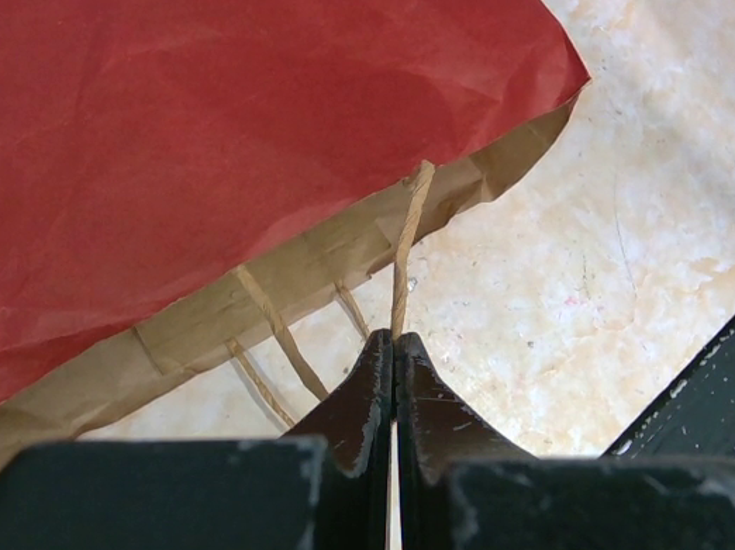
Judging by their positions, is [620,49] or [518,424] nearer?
[518,424]

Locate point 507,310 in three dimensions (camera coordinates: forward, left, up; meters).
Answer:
(0.359, -0.093, -0.023)

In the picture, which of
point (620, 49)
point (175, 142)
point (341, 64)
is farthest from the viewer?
point (620, 49)

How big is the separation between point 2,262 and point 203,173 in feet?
0.214

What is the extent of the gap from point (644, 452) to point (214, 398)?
294 millimetres

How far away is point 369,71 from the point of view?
0.723 feet

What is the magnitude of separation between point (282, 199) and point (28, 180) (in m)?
0.079

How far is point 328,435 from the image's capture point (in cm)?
8.1

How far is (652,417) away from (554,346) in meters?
0.086

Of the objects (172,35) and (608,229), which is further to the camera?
(608,229)

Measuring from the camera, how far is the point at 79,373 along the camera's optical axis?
27.9 cm

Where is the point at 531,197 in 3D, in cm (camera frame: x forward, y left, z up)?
(38.6, -11.7, 5.5)

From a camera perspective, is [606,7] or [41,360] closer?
[41,360]

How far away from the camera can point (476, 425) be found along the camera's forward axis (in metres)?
0.084

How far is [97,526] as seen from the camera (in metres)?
0.032

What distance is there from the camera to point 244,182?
0.632 ft

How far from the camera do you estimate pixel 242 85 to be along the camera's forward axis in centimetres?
20.4

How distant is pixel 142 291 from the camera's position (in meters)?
0.174

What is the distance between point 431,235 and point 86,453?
33.2 centimetres

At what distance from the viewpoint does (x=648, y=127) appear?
43.1 centimetres

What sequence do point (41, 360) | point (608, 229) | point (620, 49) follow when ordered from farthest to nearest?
1. point (620, 49)
2. point (608, 229)
3. point (41, 360)

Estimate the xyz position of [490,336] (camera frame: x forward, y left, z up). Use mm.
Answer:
(352, -80, -40)
